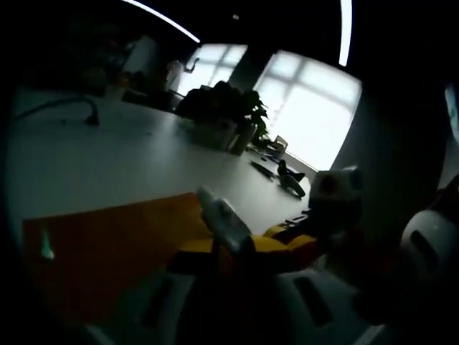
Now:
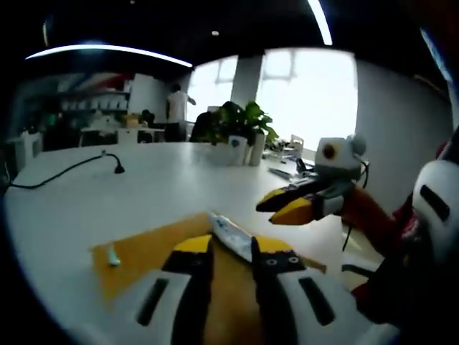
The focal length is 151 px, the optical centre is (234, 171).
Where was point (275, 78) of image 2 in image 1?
[277, 78]
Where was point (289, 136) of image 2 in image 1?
[275, 136]
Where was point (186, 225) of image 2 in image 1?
[153, 212]
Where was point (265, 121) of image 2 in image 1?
[260, 114]
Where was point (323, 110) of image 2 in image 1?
[315, 122]
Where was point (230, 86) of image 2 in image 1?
[230, 72]
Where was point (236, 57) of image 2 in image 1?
[245, 47]
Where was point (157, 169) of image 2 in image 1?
[132, 132]
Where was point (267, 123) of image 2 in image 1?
[261, 116]
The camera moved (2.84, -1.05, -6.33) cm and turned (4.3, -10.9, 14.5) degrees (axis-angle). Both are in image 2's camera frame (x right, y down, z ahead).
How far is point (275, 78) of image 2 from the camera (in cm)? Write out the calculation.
In image 1: (277, 78)
Lens distortion: too large to triangulate
Depth ≈ 246.6 cm
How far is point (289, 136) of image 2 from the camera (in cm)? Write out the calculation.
In image 1: (275, 136)
Lens distortion: small
With the camera's turn undone = (275, 136) rotated by (-4.3, 10.9, -14.5) degrees = (297, 132)
Disparity in x = 297 - 289 = 8 px, too small to triangulate
Depth ≈ 249.3 cm
